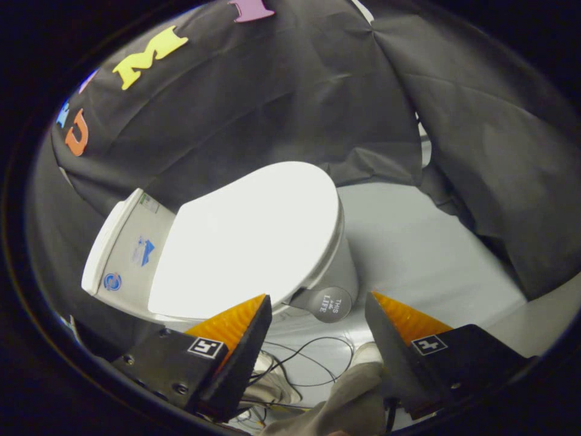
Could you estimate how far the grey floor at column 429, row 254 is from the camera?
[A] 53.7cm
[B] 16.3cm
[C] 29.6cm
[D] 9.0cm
[A]

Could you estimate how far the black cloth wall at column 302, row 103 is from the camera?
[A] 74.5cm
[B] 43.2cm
[A]

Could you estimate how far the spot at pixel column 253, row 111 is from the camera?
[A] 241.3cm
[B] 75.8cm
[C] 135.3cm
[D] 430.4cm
[B]

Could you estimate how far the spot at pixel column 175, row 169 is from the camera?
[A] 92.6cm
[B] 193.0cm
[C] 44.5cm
[A]

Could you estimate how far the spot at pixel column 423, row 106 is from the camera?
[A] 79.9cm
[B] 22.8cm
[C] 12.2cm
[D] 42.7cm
[D]

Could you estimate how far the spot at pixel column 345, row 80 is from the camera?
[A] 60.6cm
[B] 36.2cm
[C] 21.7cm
[A]

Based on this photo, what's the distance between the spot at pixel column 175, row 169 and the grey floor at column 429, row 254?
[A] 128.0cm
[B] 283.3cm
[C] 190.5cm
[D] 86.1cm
[A]

